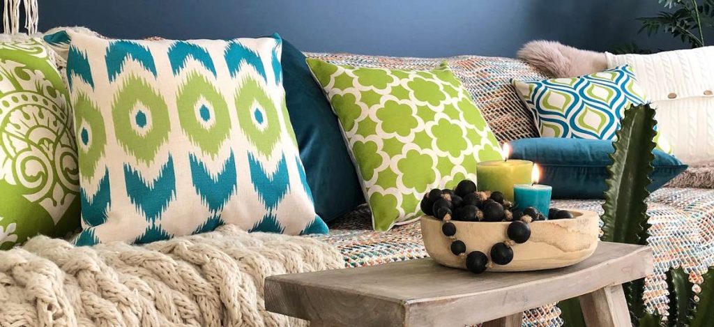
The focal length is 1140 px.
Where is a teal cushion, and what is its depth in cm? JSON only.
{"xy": [319, 141], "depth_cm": 256.4}
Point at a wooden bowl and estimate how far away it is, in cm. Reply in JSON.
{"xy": [525, 255], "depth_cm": 175.5}
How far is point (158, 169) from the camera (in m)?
2.170
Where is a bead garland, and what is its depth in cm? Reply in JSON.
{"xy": [482, 212], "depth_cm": 175.9}
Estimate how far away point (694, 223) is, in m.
2.668
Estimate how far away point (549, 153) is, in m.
2.761
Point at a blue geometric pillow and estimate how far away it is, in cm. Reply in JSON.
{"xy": [184, 139], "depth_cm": 220.5}
